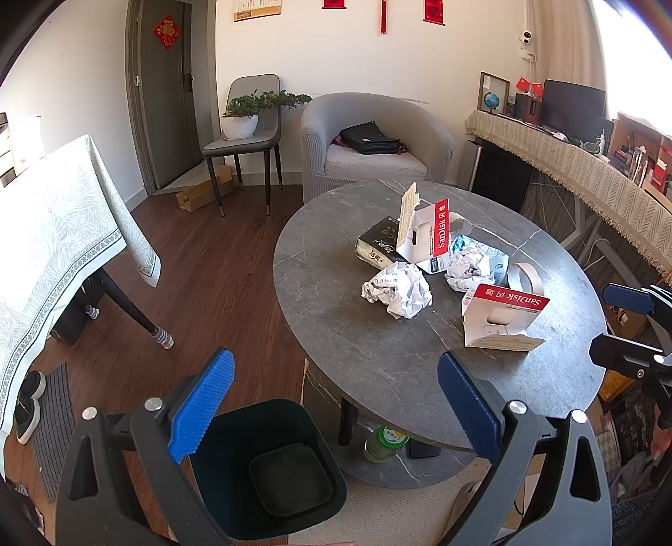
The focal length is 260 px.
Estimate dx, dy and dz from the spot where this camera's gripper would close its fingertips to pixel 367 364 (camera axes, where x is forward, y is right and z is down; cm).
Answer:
(5.6, 2.6, 3.0)

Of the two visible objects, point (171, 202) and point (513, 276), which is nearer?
point (513, 276)

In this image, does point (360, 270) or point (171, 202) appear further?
point (171, 202)

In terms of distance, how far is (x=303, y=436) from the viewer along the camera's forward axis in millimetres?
516

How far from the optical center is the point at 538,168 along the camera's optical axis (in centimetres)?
80.6

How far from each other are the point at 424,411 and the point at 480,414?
4.04 inches

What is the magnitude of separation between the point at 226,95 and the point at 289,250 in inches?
66.73

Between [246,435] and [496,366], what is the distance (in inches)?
18.82

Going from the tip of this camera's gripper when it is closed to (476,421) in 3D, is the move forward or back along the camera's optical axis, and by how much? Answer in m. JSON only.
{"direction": "back", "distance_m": 0.063}

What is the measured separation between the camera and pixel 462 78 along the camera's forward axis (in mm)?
1142

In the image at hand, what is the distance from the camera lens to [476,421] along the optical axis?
0.068m

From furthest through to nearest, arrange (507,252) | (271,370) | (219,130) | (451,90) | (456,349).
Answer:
1. (219,130)
2. (451,90)
3. (271,370)
4. (507,252)
5. (456,349)

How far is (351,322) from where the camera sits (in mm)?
216

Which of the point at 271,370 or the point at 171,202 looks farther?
the point at 171,202

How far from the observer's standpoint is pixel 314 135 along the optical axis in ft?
3.113

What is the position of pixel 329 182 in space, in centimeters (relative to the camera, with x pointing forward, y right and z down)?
(110.5, -1.8, -43.1)

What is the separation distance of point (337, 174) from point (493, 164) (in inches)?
40.39

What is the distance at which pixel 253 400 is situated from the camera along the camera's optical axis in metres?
0.643

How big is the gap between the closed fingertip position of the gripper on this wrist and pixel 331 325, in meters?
0.083

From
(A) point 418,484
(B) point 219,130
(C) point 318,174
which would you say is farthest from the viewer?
(B) point 219,130

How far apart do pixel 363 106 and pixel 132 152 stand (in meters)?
1.873

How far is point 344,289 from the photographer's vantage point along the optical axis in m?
0.246

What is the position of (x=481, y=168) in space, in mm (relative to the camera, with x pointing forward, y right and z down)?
(1309, 922, -683)

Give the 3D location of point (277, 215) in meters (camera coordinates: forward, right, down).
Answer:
(1.409, -0.315, -0.358)

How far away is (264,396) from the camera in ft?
2.148

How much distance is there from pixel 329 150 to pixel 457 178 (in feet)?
3.241

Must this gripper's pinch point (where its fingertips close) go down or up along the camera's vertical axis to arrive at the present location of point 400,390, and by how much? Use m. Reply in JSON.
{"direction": "down", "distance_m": 0.046}
